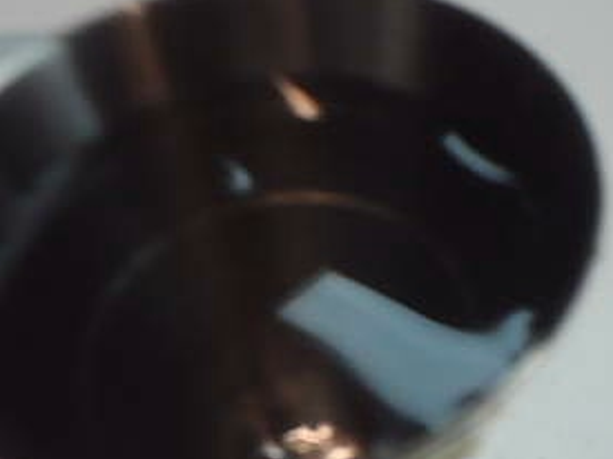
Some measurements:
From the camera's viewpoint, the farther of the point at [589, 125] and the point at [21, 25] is the point at [21, 25].
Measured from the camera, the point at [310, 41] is 74 mm away.
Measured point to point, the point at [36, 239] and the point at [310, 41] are 24 mm apart.
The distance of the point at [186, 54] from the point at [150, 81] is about 3 mm.
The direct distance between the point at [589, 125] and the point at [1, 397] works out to 192 mm.
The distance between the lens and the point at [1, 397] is 66 mm.
